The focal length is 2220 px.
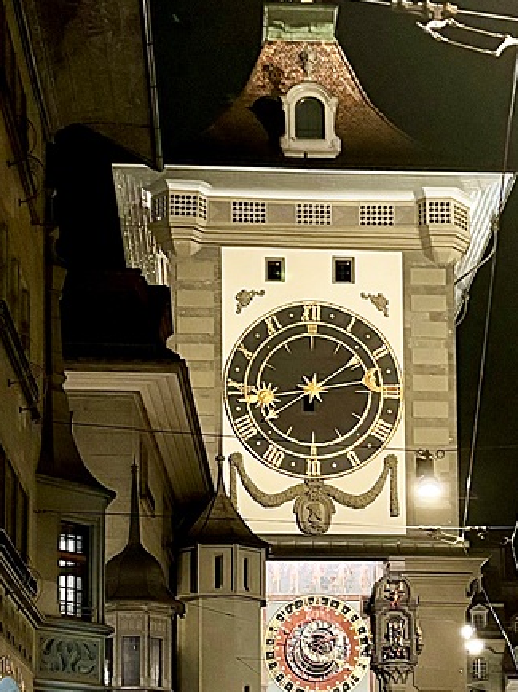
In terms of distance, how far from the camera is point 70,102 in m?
32.1

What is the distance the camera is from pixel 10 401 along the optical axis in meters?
26.6

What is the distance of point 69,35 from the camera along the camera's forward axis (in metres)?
29.6

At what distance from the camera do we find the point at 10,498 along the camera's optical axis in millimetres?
27038

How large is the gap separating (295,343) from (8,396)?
39.2 meters

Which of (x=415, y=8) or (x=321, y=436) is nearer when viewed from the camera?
(x=415, y=8)

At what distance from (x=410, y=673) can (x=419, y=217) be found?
44.4ft

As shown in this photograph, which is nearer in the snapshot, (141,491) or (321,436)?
(141,491)

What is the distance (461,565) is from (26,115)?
3806 cm

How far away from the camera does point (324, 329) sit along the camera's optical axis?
6550 centimetres

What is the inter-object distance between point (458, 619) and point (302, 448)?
22.2 feet

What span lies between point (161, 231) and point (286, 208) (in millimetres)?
3812

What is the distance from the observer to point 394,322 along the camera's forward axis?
65.6 m

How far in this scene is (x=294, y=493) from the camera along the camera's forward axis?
211 feet

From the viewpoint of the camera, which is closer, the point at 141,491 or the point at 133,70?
the point at 133,70

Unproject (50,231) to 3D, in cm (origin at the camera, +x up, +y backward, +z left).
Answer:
(167, -3283, 306)

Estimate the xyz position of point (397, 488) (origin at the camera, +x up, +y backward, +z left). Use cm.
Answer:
(-417, -6470, -405)

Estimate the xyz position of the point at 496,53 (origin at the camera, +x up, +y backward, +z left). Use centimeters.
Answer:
(278, -2107, -226)

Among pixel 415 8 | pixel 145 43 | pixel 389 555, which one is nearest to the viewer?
pixel 415 8

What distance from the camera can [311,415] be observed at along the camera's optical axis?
6523cm

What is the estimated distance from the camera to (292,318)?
65.4m

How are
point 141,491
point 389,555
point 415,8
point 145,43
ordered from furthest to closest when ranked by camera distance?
point 389,555 > point 141,491 > point 145,43 > point 415,8

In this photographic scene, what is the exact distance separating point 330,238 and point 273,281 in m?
2.17
